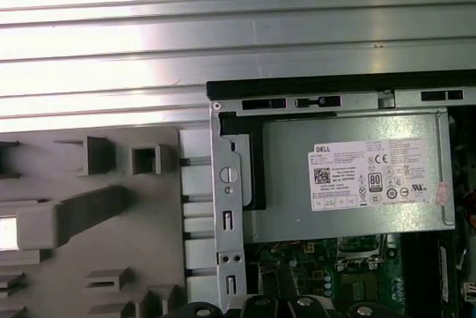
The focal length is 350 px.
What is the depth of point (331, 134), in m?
0.223
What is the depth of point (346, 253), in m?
0.358
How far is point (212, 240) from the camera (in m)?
0.376
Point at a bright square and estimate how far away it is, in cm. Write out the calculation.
Position in the image: (7, 232)
Endpoints: (5, 217), (7, 250)
Apparent size = sqrt((7 - 5)^2 + (250 - 217)^2) = 33 px
True size: about 3.4 cm
Distance from the camera = focal length * true size / apparent size = 350 * 3.4 / 33 = 36.1 cm
